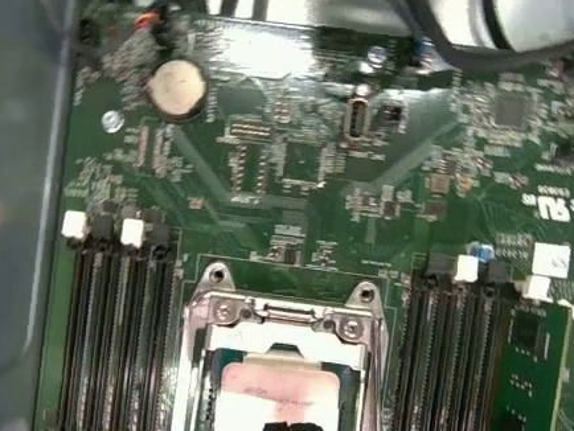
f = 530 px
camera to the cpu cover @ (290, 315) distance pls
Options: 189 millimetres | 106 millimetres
189 millimetres
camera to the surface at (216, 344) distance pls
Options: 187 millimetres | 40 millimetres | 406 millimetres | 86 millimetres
187 millimetres
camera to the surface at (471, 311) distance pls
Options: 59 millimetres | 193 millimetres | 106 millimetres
193 millimetres
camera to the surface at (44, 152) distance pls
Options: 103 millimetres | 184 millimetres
184 millimetres
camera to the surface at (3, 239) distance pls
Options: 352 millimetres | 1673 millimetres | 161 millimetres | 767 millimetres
161 millimetres
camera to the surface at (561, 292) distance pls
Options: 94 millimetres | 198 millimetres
198 millimetres
